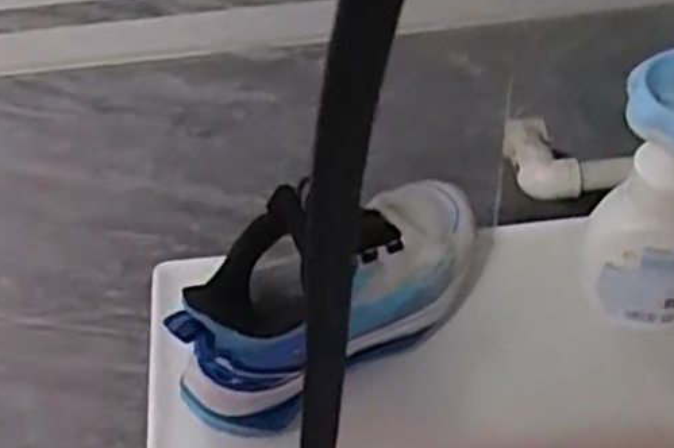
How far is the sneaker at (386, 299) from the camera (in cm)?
58.1
